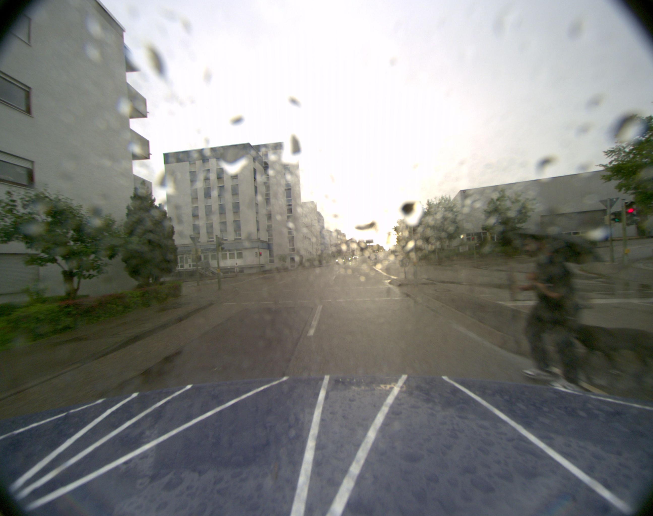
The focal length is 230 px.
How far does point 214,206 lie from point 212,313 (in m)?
32.6

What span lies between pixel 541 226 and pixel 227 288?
4868cm

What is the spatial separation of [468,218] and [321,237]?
35.8m

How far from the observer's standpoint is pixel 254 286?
1526 cm

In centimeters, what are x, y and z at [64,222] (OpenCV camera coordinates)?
(-828, -119, 721)

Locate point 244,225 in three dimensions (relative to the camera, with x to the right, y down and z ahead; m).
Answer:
(-12.70, -5.34, 34.93)

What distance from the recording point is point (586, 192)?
36214 mm

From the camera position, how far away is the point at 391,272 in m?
20.8

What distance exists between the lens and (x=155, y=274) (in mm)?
10262

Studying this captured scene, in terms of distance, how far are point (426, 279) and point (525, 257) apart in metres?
12.2

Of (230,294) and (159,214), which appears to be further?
(230,294)

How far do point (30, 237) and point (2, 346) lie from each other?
122 inches

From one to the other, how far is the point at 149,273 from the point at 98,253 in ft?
7.20

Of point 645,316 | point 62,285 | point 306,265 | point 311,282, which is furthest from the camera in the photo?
point 306,265

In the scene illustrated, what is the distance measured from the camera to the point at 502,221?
3212 cm

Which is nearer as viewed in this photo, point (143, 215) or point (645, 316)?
point (645, 316)

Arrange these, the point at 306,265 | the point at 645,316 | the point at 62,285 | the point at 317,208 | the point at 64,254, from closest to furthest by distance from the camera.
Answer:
the point at 645,316 < the point at 64,254 < the point at 62,285 < the point at 306,265 < the point at 317,208

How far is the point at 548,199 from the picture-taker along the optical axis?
1487 inches

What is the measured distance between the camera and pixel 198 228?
117ft

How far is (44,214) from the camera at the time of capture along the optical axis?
717 cm

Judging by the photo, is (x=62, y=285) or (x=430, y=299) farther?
(x=62, y=285)

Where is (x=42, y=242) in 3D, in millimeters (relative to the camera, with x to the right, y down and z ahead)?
(-8142, -511, 6539)

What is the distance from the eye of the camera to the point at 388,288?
38.1 ft
